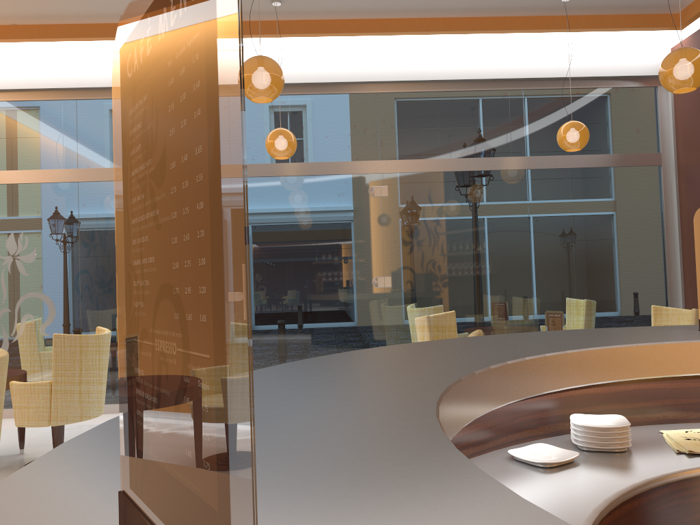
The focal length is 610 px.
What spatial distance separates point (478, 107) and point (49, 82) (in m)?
4.66

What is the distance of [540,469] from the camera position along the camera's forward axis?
1.50 metres

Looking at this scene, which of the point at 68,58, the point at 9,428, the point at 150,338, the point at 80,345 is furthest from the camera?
the point at 68,58

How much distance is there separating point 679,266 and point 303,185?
4253 mm

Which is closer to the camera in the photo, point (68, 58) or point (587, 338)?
point (587, 338)

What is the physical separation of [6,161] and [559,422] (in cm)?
658

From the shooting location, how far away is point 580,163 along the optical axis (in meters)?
6.78

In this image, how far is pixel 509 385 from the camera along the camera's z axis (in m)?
1.44

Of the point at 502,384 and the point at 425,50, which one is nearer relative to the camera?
the point at 502,384

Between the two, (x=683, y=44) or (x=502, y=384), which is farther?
(x=683, y=44)

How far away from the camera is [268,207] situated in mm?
6629

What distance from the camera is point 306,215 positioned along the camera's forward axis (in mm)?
6643

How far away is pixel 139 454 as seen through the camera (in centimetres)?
44

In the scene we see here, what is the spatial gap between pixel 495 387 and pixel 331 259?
17.4 feet

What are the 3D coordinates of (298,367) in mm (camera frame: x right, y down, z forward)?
(-125, 255, 1472)

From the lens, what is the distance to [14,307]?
6.47 metres

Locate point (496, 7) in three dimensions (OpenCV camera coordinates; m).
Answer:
(1.46, -2.55, 6.05)

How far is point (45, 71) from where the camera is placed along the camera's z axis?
6.49 meters

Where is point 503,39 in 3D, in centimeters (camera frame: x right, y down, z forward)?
(166, -241, 656)

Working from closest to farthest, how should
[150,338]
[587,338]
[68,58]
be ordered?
1. [150,338]
2. [587,338]
3. [68,58]

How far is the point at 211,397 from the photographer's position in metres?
0.32

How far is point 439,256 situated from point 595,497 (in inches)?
214

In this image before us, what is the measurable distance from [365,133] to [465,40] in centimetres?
147
